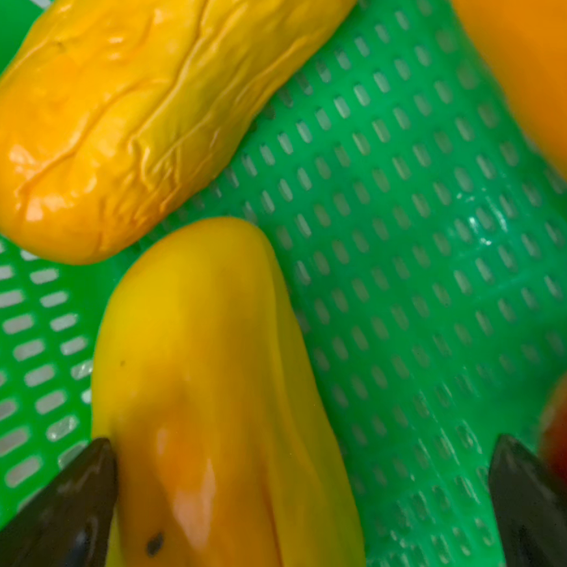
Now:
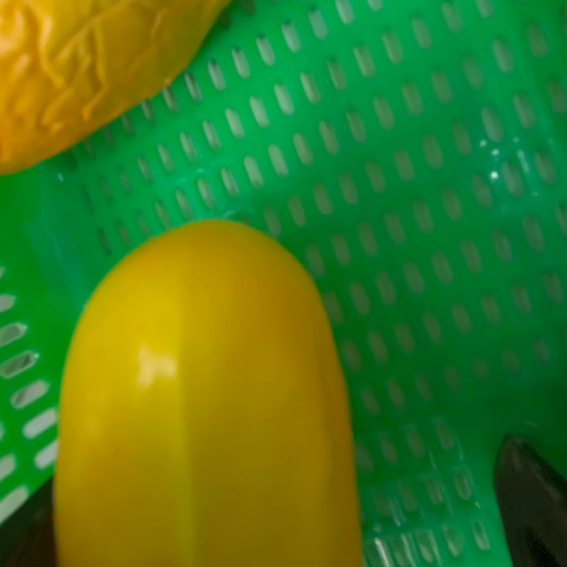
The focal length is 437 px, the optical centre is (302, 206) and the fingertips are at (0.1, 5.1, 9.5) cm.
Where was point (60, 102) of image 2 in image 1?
[148, 201]
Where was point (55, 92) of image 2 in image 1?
[147, 195]
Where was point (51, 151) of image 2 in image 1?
[134, 238]
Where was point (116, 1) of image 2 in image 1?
[190, 128]
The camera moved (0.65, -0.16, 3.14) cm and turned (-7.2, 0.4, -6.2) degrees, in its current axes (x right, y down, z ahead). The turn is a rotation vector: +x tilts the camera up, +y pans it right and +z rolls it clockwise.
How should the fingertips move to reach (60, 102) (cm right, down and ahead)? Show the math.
Match in image 1: (148, 201)
Lens distortion: small
With the camera's turn undone = (148, 201) rotated by (7.2, -0.4, 6.2) degrees = (147, 129)
Parallax in x = 147 - 60 = 87 px
Pixels from centre = 147 - 302 = -155 px
Depth = (focal length × move right - pixels from centre × move ahead) / parallax = (437 × 0.65 - (-155) × 3.14) / 87 = (284.05 - (-486.7)) / 87 = 770.75 / 87 = 8.9 cm
Right of the camera = (x - centre x) × depth / focal length = (60 - 302) × 8.9 / 437 = -4.9 cm
Down from the camera = (y - centre y) × depth / focal length = (102 - 206) × 8.9 / 437 = -2.1 cm
Offset = (right, down, depth) - fingertips = (-4.9, -2.1, 8.9) - (0.1, 5.1, 9.5) = (-5.0, -7.2, -0.6) cm
Is that point where the fingertips would close? no
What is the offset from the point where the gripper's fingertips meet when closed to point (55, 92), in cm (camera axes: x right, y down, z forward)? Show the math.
Match in image 1: (147, 195)
Lens distortion: small
With the camera's turn undone = (147, 195) rotated by (7.2, -0.4, 6.2) degrees = (147, 122)
Parallax in x = 147 - 55 = 92 px
Pixels from centre = 147 - 302 = -155 px
Depth = (focal length × move right - pixels from centre × move ahead) / parallax = (437 × 0.65 - (-155) × 3.14) / 92 = (284.05 - (-486.7)) / 92 = 770.75 / 92 = 8.4 cm
Right of the camera ≈ -4.7 cm
Down from the camera ≈ -2.0 cm
Offset = (right, down, depth) - fingertips = (-4.7, -2.0, 8.4) - (0.1, 5.1, 9.5) = (-4.8, -7.1, -1.1) cm
Is that point where the fingertips would close? no
